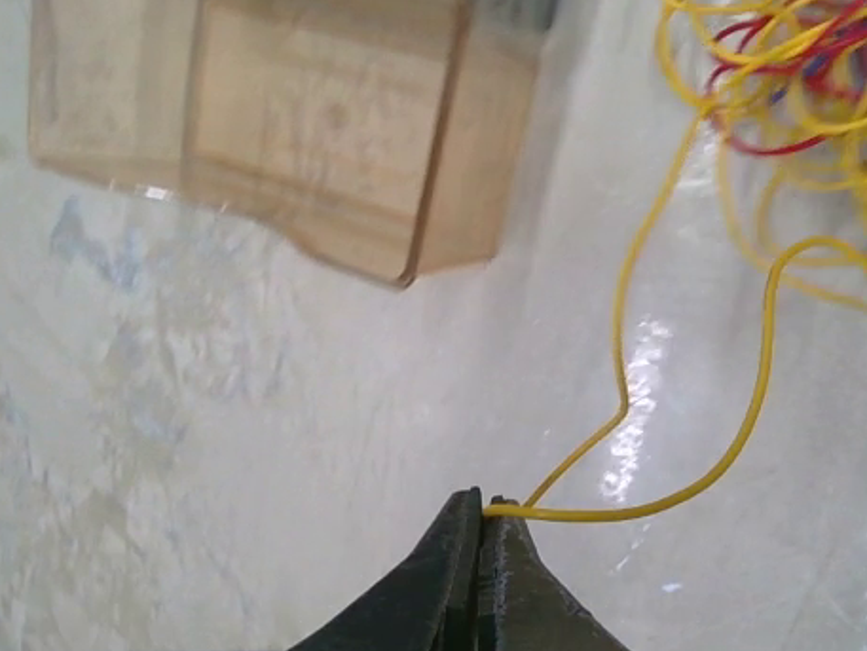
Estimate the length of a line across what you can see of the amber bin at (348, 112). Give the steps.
True size: about 16.7 cm
Edges: (33, 72), (521, 142)
Size in the image = sqrt((521 - 33)^2 + (142 - 72)^2) = 493 px
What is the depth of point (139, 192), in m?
0.327
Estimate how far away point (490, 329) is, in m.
0.277
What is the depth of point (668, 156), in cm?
24.1
